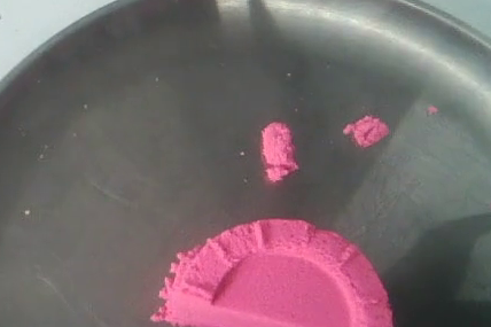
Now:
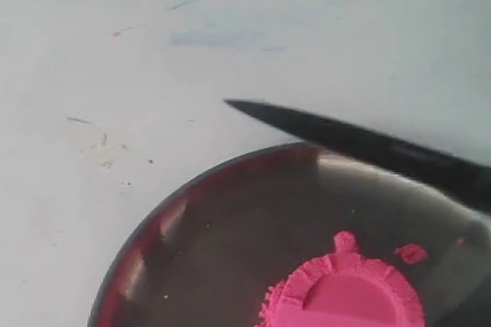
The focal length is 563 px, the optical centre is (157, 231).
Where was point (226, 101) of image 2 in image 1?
out of view
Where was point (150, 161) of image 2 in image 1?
out of view
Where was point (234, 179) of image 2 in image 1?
[117, 37]
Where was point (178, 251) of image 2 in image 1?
[36, 150]
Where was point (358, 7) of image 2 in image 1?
out of view
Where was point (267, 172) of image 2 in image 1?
[166, 25]
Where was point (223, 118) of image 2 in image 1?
out of view
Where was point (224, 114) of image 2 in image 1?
out of view
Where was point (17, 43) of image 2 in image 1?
out of view
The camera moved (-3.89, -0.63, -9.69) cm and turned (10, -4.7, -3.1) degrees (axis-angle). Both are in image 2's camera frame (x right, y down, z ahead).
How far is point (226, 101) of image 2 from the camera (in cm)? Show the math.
Match in image 1: out of view, so can't triangulate
Depth by eye: about 37.3 cm
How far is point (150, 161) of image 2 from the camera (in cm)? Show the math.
Match in image 1: out of view, so can't triangulate
Depth by eye: about 35.6 cm
